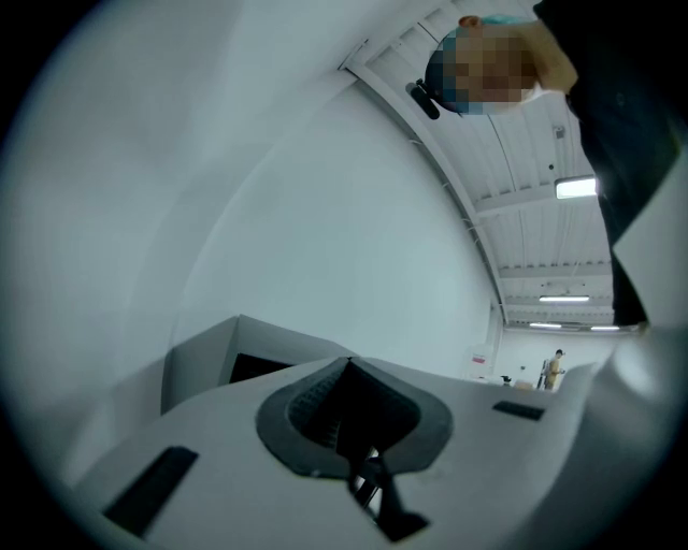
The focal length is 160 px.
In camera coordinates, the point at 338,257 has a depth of 65cm.
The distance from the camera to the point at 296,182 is 56cm.
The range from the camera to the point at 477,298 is 196cm.
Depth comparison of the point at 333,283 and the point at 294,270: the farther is the point at 333,283.
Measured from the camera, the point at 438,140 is 126cm away.
